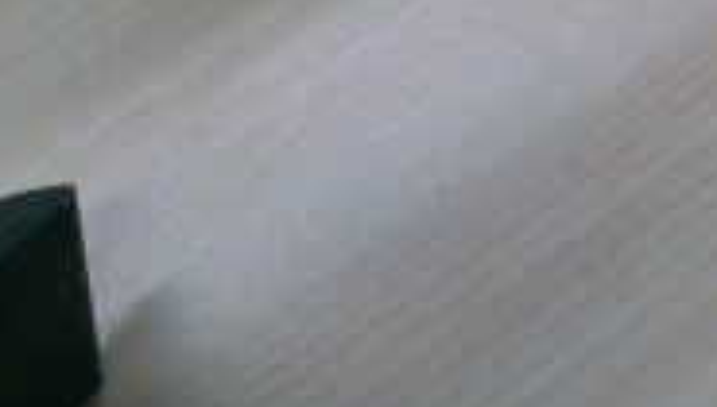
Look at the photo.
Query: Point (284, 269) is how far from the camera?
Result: 110 millimeters
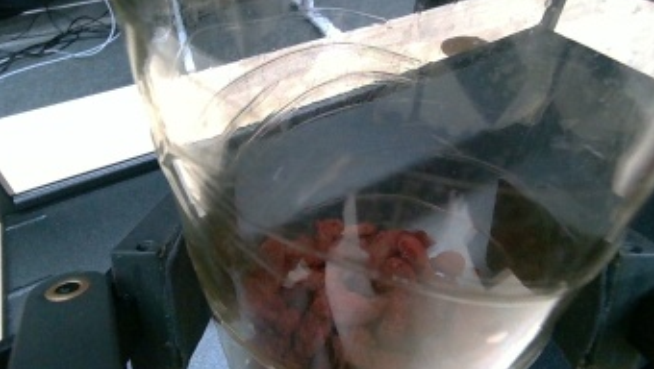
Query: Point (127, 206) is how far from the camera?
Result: 208 millimeters
